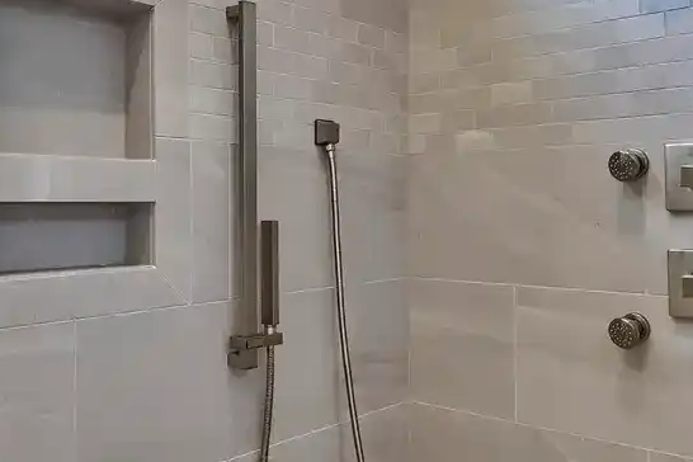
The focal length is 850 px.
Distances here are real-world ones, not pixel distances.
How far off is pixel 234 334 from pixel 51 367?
349 millimetres

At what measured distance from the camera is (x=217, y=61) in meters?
1.53

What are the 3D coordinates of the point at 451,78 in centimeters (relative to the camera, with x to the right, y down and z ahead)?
(24, -35, 187)

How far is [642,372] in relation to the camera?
1.59 m

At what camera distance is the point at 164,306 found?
148 centimetres

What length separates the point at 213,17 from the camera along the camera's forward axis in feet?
5.01

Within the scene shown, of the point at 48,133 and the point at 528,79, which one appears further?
the point at 528,79

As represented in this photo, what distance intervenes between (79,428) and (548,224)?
931 mm

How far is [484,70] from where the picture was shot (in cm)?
180

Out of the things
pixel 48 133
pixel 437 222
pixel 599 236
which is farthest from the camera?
pixel 437 222

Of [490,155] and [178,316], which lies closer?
[178,316]

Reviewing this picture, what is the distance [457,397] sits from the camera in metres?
1.91

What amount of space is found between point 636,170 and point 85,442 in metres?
1.03

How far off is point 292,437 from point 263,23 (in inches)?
31.7

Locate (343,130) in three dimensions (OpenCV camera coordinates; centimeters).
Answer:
(-1, -22, 180)

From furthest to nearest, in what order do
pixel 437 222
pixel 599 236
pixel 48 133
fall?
pixel 437 222
pixel 599 236
pixel 48 133

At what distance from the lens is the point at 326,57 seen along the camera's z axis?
1.76 metres

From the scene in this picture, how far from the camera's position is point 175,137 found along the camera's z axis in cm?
147

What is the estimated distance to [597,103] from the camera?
161 centimetres

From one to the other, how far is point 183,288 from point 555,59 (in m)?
0.85

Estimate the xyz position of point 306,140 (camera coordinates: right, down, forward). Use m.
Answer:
(-0.08, -0.19, 1.73)

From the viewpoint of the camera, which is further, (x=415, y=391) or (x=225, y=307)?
(x=415, y=391)

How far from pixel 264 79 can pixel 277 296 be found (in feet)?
1.36
